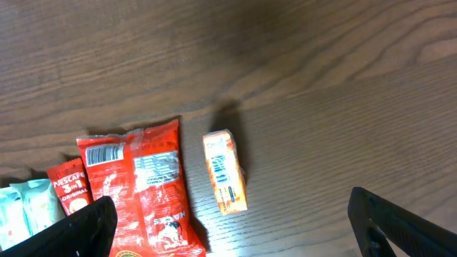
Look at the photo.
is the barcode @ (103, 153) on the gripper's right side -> Nope.
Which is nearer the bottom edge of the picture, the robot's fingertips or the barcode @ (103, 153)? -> The robot's fingertips are closer to the bottom edge than the barcode @ (103, 153).
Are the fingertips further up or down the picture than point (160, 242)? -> The fingertips are further up in the picture.
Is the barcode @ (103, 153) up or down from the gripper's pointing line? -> Move the gripper down.
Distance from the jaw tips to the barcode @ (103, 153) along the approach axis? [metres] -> 0.131 metres or so.
